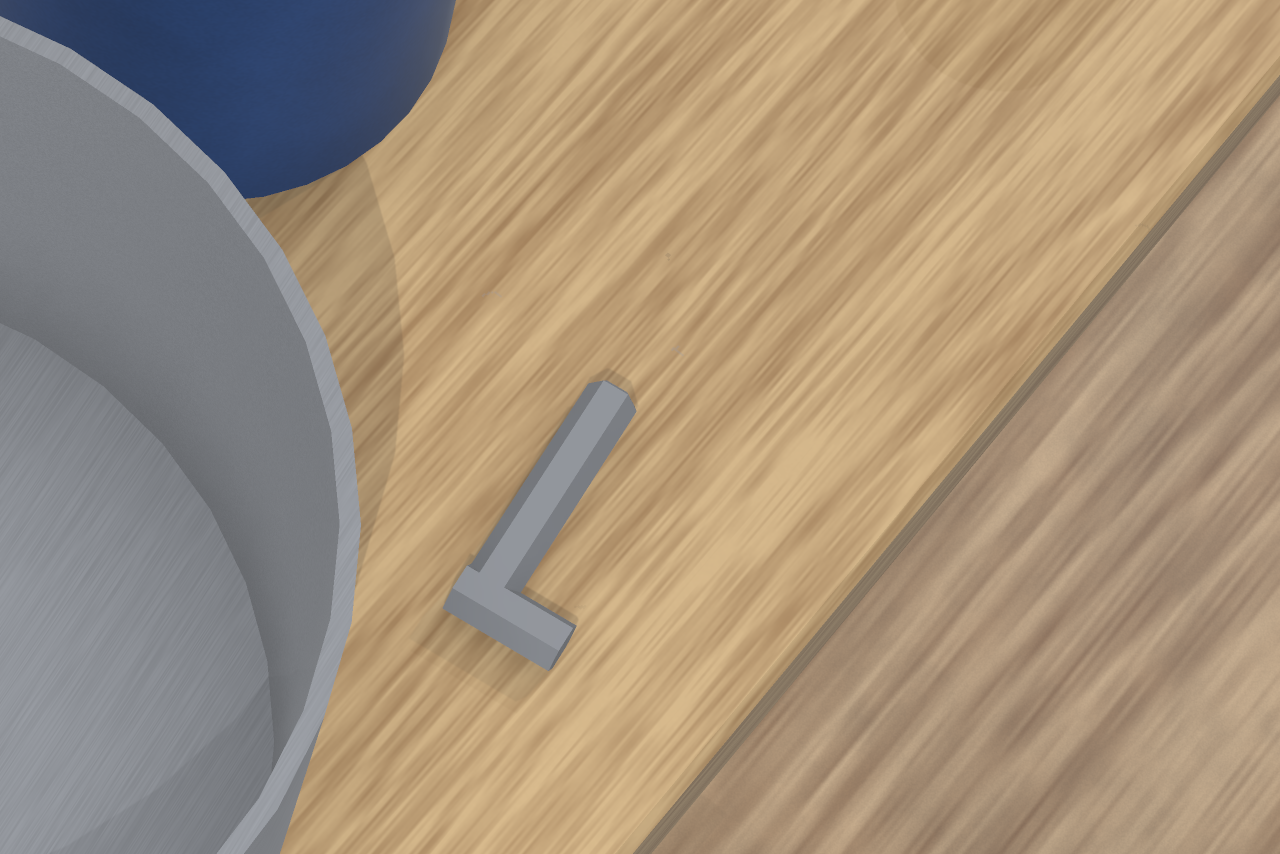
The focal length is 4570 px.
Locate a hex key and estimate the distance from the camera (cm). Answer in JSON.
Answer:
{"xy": [537, 528], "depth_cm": 74.1}

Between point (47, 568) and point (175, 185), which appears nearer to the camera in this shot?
point (175, 185)

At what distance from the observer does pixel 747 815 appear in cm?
171.0

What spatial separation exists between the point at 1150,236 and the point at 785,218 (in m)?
0.067

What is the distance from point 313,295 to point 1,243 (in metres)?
0.061

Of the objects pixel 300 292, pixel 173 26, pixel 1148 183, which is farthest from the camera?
pixel 1148 183

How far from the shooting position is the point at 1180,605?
1.771m

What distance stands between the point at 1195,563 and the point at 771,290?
102.7 cm

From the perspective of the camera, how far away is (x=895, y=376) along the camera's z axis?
77.1 centimetres

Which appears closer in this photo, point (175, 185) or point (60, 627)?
point (175, 185)

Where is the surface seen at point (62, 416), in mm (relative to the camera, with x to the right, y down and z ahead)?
(-94, -2, 742)

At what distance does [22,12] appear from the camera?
2.392 feet

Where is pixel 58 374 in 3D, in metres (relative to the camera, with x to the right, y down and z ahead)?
(-0.095, -0.009, 0.744)

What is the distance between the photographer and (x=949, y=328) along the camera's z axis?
77.6cm

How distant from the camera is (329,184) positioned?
77.0cm

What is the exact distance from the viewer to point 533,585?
746 mm

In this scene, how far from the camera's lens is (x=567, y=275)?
2.525ft

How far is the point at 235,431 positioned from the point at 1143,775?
3.518ft
